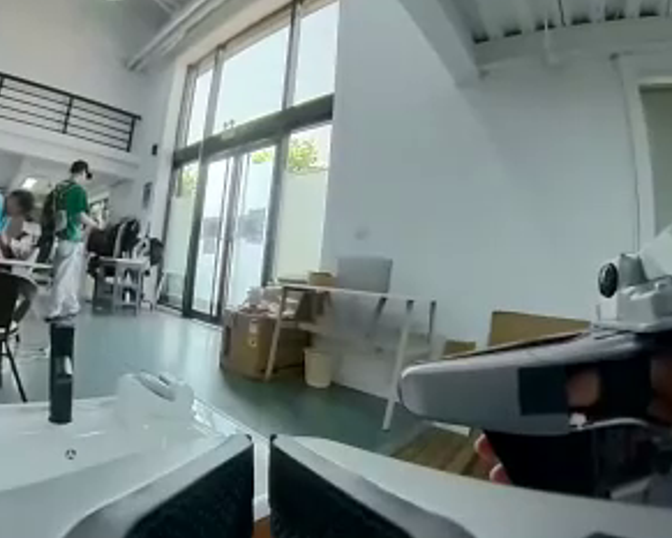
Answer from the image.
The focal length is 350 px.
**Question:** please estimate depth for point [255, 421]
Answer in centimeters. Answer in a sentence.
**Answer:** The distance between the lens and point [255, 421] is 179.2 centimeters.

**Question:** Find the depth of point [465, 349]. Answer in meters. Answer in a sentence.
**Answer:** Measured from the camera, point [465, 349] is 2.387 meters away.

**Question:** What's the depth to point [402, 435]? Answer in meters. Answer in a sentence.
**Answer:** Relative to the camera, point [402, 435] sits at a depth of 2.000 meters.

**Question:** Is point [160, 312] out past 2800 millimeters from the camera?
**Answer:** yes

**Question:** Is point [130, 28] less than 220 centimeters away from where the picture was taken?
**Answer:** no

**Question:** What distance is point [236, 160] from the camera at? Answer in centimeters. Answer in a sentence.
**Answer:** Point [236, 160] sits 432.0 centimeters from the camera.

